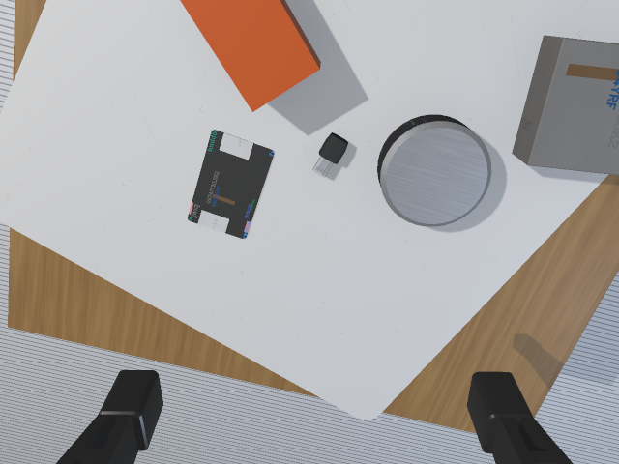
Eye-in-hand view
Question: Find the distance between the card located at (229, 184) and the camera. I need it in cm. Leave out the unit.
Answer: 43.3

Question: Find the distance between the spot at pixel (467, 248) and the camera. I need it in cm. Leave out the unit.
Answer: 45.1

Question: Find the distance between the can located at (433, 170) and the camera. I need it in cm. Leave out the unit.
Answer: 38.7

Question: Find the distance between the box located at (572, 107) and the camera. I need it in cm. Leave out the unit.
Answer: 36.4

